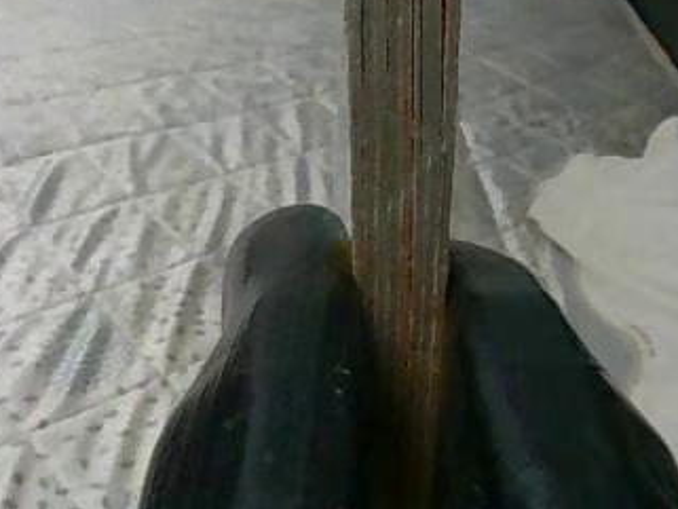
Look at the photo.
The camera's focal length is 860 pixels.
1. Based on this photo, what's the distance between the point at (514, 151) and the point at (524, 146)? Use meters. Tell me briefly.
Best guess: 0.019m.
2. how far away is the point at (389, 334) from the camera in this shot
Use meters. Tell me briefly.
Approximately 0.082m.
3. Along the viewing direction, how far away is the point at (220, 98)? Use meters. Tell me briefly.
Roughly 0.897m from the viewpoint.
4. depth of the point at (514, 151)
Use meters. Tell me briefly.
I'd say 0.910m.
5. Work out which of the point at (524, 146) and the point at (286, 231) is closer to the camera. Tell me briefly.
The point at (286, 231) is closer to the camera.
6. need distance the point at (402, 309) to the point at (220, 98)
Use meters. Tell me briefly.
Just about 0.844m.
